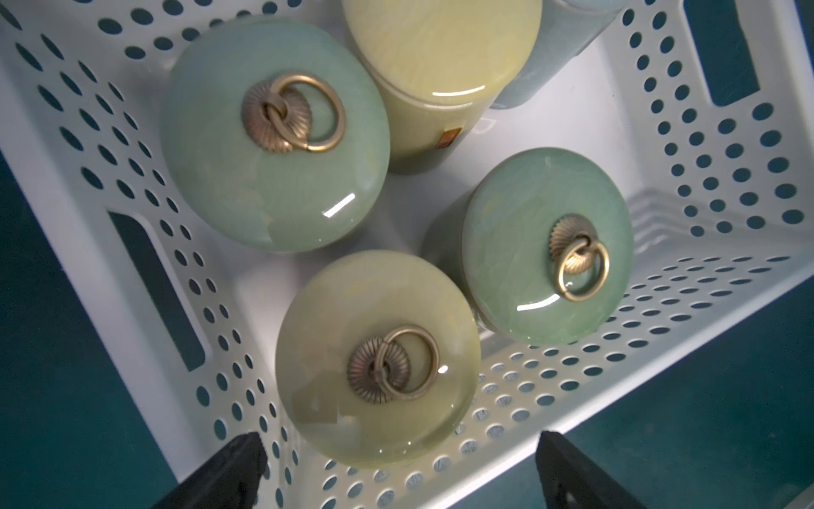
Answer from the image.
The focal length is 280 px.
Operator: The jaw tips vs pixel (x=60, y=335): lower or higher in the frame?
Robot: Lower.
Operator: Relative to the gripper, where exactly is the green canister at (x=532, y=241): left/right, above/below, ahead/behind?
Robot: Right by 2.0in, up by 2.0in, forward by 1.6in.
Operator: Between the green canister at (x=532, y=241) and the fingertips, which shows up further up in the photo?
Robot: The green canister at (x=532, y=241).
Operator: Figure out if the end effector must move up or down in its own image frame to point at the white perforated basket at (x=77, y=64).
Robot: Up.
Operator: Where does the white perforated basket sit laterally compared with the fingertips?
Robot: Left by 5.7in.
